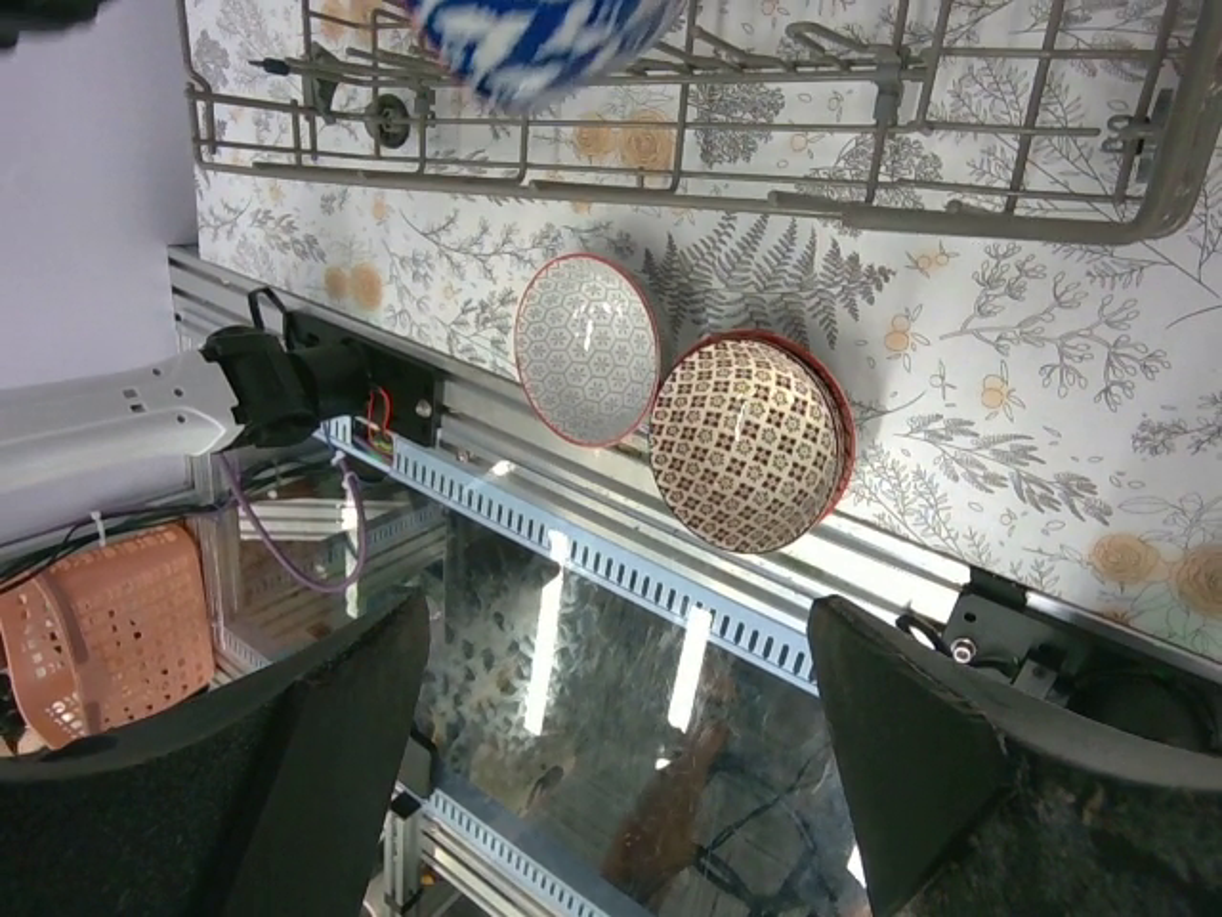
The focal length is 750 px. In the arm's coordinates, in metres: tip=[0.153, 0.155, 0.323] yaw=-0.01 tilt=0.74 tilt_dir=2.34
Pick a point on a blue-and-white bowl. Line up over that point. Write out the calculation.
Blue-and-white bowl: pixel (524, 52)
Where the gripper would land: (942, 319)
Error right in the image: about -0.042 m
Error up in the image: about 0.097 m
Image right, in the arm's axes = (cos(yaw), sin(yaw)) = (cos(-0.01), sin(-0.01)) = (1.000, -0.010)
Image up, in the arm's axes = (-sin(yaw), cos(yaw)) = (0.010, 1.000)
Move = error right * image right + error up * image up = -0.042 * (1.000, -0.010) + 0.097 * (0.010, 1.000) = (-0.041, 0.097) m
Target = tip + move = (0.153, 0.155) + (-0.041, 0.097) = (0.112, 0.252) m
Distance to move = sqrt((-0.041)^2 + 0.097^2) = 0.105 m
Lined up to begin with (within 0.02 m)? 0.105 >= 0.02, so no
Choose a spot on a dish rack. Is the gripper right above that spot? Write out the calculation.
Dish rack: pixel (1003, 119)
Where the gripper would land: (942, 319)
Error right in the image: about 0.014 m
Error up in the image: about 0.098 m
Image right, in the arm's axes = (cos(yaw), sin(yaw)) = (cos(-0.01), sin(-0.01)) = (1.000, -0.010)
Image up, in the arm's axes = (-sin(yaw), cos(yaw)) = (0.010, 1.000)
Move = error right * image right + error up * image up = 0.014 * (1.000, -0.010) + 0.098 * (0.010, 1.000) = (0.015, 0.098) m
Target = tip + move = (0.153, 0.155) + (0.015, 0.098) = (0.168, 0.253) m
Distance to move = sqrt(0.015^2 + 0.098^2) = 0.099 m
Lined up (within 0.02 m)? 0.099 >= 0.02, so no
